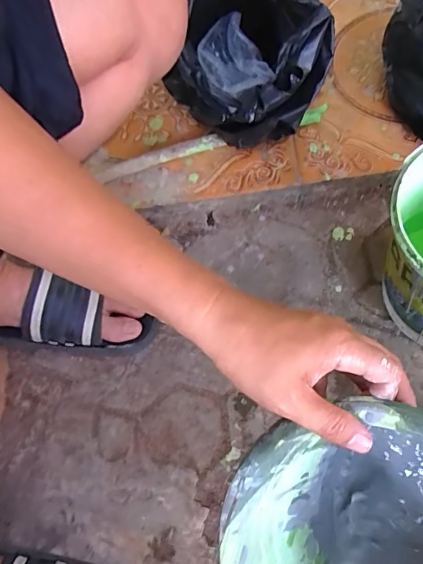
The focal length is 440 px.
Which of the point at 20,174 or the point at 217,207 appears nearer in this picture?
the point at 20,174

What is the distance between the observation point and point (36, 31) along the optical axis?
0.34m

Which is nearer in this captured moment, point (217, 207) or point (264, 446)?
point (264, 446)

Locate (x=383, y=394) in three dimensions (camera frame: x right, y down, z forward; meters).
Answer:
(0.117, 0.073, 0.267)

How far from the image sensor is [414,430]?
0.25m

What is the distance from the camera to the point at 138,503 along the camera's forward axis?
1.686 feet

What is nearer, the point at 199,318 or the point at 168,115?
the point at 199,318

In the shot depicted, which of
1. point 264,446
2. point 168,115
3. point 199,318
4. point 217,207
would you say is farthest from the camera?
point 168,115

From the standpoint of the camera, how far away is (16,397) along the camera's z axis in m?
0.61

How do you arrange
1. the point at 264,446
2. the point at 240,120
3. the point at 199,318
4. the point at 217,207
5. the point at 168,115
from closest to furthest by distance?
the point at 199,318 < the point at 264,446 < the point at 240,120 < the point at 217,207 < the point at 168,115

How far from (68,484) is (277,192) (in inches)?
16.73

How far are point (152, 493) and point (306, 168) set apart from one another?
44.8 centimetres

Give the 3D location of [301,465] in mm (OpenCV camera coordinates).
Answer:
(85, 159, 372)

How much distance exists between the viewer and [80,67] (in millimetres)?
369

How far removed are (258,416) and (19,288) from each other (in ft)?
0.97

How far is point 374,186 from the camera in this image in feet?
1.93

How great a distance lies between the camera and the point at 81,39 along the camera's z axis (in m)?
0.35

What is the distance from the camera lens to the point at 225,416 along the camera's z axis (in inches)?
20.76

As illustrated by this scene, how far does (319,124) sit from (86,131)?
1.148 feet

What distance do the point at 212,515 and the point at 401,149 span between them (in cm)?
51.8

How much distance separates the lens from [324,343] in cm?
25.9

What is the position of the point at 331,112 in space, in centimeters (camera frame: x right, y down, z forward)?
(18.9, -25.3, 62.8)

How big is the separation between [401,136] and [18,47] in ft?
1.52
